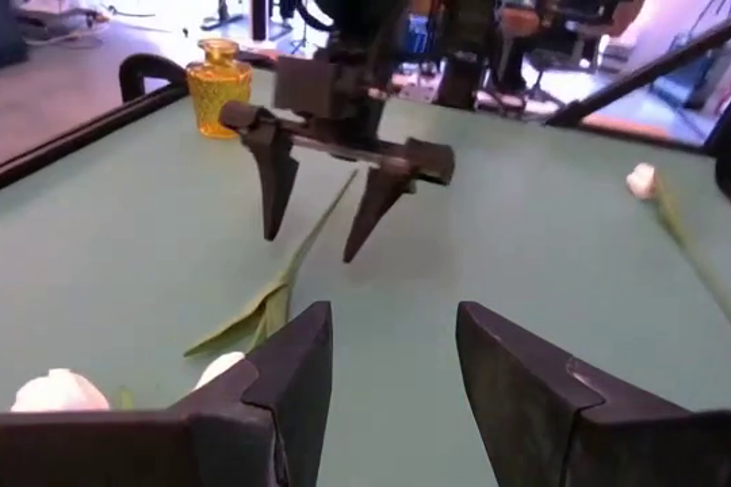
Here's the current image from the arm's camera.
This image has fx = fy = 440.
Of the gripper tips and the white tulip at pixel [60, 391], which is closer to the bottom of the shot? The white tulip at pixel [60, 391]
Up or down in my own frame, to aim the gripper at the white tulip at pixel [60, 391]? down
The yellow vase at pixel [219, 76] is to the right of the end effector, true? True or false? False
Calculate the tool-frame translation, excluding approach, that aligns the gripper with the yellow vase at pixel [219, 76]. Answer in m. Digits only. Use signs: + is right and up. -0.159, 0.069
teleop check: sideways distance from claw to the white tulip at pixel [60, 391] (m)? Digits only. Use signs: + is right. -0.152
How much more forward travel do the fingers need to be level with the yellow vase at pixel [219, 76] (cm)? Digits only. 41.4
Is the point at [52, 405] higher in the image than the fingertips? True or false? False
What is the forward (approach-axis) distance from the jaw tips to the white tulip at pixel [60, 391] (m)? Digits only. 0.075
